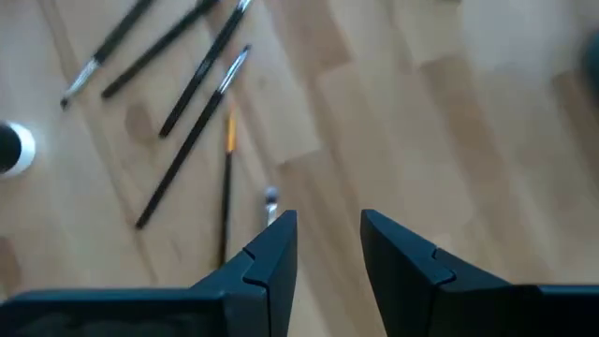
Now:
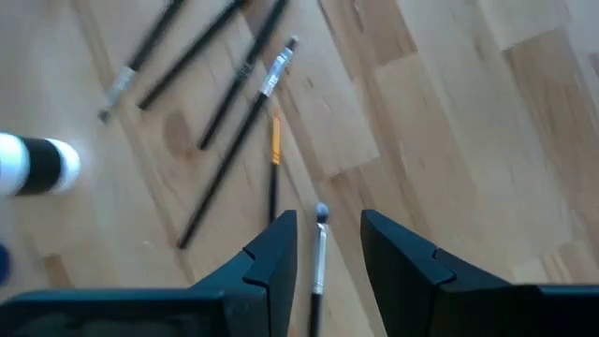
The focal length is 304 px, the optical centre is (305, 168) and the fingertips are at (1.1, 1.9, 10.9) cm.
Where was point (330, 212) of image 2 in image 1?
[278, 195]
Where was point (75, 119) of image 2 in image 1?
[36, 107]
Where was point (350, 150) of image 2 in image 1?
[296, 142]
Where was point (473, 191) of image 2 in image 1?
[397, 180]
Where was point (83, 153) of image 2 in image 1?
[42, 138]
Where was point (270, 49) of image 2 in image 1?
[227, 53]
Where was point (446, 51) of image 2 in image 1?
[377, 63]
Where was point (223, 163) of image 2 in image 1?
[181, 151]
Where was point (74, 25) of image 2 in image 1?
[41, 23]
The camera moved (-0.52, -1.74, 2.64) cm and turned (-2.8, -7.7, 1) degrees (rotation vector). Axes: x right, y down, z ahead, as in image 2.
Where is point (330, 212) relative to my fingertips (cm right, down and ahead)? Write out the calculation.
In image 1: (278, 195)
Lens distortion: small
Without the rotation = (278, 195) rotated by (2.8, 7.7, -1) degrees = (319, 180)
Disparity in y = 180 - 212 = -32 px
Pixels from centre = 180 - 168 = 12 px
Depth = (focal length * move down - pixels from centre * move ahead) / disparity = (304 * (-1.74) - 12 * 2.64) / (-32) = (-528.96 - 31.68) / (-32) = -560.64 / (-32) = 17.5 cm
Right of the camera = (x - centre x) * depth / focal length = (330 - 305) * 17.5 / 304 = 1.4 cm
Down from the camera = (y - centre y) * depth / focal length = (212 - 168) * 17.5 / 304 = 2.5 cm
From the fingertips = (right, down, depth) - fingertips = (1.4, 2.5, 17.5) - (1.1, 1.9, 10.9) = (0.3, 0.6, 6.6) cm
Between the fingers? no
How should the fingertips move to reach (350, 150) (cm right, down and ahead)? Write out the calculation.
In image 1: (296, 142)
Lens distortion: small
Without the rotation = (296, 142) rotated by (2.8, 7.7, -1) degrees = (336, 127)
Disparity in y = 127 - 150 = -23 px
Pixels from centre = 127 - 168 = -41 px
Depth = (focal length * move down - pixels from centre * move ahead) / disparity = (304 * (-1.74) - (-41) * 2.64) / (-23) = (-528.96 - (-108.24)) / (-23) = -420.72 / (-23) = 18.3 cm
Right of the camera = (x - centre x) * depth / focal length = (350 - 305) * 18.3 / 304 = 2.7 cm
Down from the camera = (y - centre y) * depth / focal length = (150 - 168) * 18.3 / 304 = -1.1 cm
From the fingertips = (right, down, depth) - fingertips = (2.7, -1.1, 18.3) - (1.1, 1.9, 10.9) = (1.6, -3.0, 7.4) cm
Between the fingers? no
